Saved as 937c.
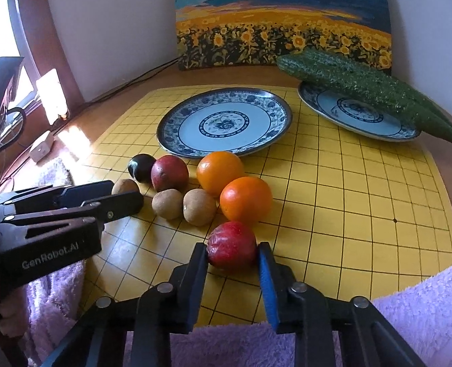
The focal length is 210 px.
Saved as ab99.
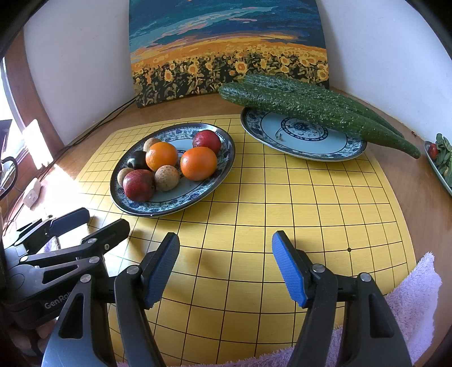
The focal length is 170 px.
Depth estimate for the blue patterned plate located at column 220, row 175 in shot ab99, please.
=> 155 mm
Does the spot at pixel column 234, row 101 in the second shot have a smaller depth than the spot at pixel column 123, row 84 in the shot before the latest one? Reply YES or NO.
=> YES
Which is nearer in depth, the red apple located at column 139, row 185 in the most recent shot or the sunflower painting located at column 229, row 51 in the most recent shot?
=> The red apple
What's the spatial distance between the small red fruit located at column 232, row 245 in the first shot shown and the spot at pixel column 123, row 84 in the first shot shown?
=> 574 mm
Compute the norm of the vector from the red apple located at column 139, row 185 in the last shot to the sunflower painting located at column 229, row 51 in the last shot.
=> 355 mm
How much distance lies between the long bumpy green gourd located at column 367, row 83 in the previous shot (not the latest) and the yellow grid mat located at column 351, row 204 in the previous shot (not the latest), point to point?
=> 158 mm
